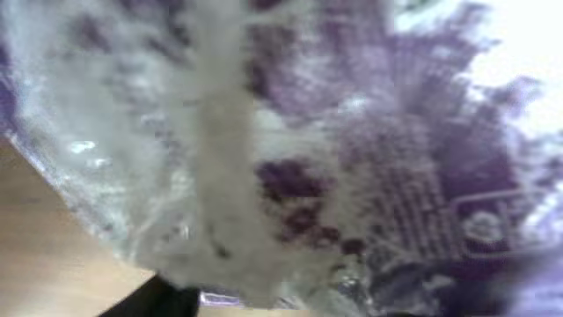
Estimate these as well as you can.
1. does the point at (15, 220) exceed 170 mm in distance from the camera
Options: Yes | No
Yes
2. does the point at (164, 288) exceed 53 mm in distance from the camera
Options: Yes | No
Yes
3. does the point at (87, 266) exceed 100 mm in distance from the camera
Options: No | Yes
Yes
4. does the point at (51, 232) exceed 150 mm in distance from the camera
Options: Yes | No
Yes
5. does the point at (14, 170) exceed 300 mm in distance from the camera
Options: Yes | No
No
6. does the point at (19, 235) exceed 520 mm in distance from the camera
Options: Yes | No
No
